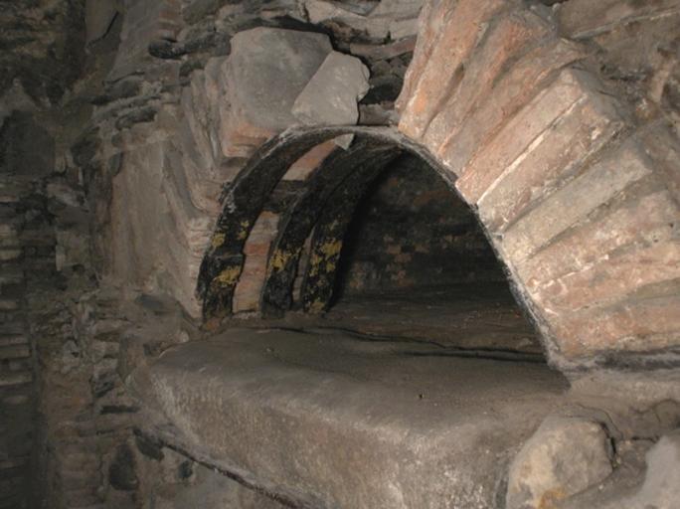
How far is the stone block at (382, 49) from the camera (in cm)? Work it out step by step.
Edge pixels: (350, 53), (415, 45)
Real span ≈ 18.4 cm
Span in pixels = sqrt((415 - 350)^2 + (53 - 45)^2) = 65 px
Focal length ≈ 610 px
Distance from the camera = focal length * real span / span in pixels = 610 * 18.4 / 65 = 172.7 cm
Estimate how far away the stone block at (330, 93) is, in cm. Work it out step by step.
Edge pixels: (337, 51), (312, 124)
Real span ≈ 22.5 cm
Span in pixels = sqrt((337 - 312)^2 + (124 - 51)^2) = 77 px
Distance from the camera = focal length * real span / span in pixels = 610 * 22.5 / 77 = 178.2 cm
